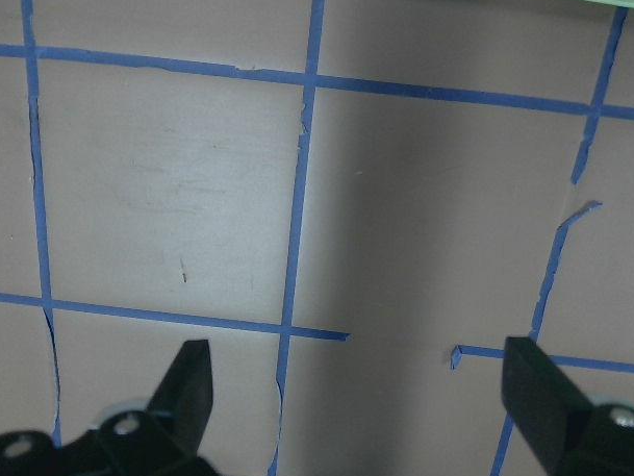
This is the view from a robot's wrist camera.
[request] At what distance from the camera does the spot at (531, 93) appear in mm? No need to be exact. Format: JSON
[reply] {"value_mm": 399}
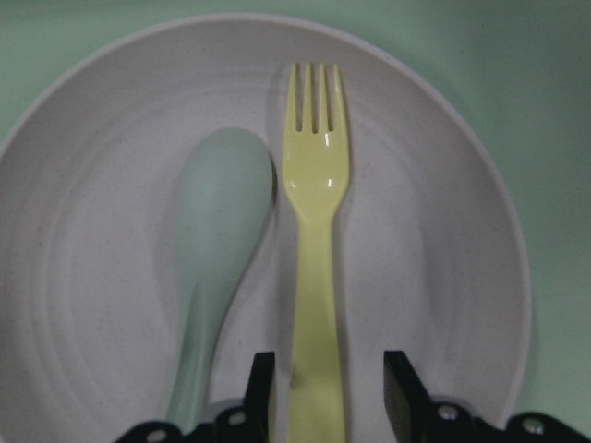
[request] At what distance from the camera does the spot at (405, 124) appear in mm? No need to be exact. Format: JSON
[reply] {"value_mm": 159}
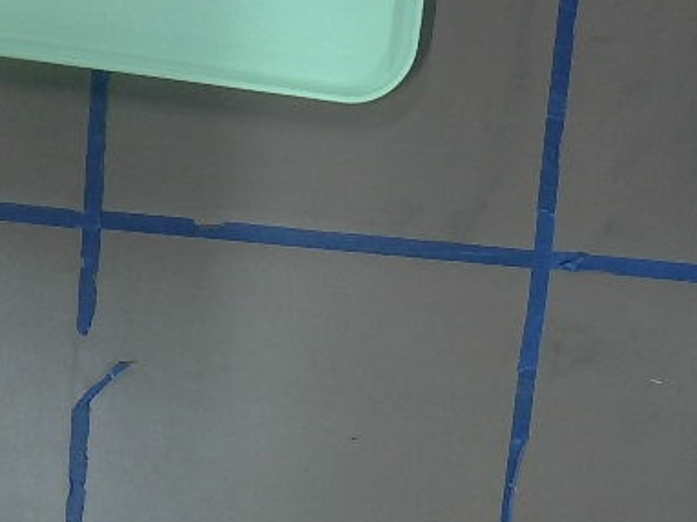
[request] At what distance from the camera does the spot at (230, 245) appear in mm? No need to be exact. Format: JSON
[reply] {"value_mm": 463}
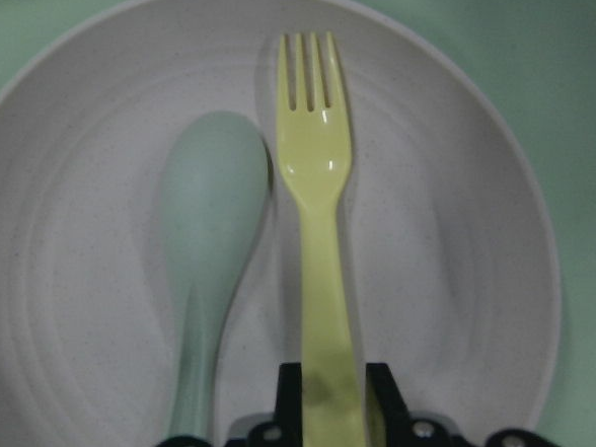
[request] At what distance from the camera does the spot at (113, 136) appear in mm? No need to be exact. Format: JSON
[reply] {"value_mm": 168}
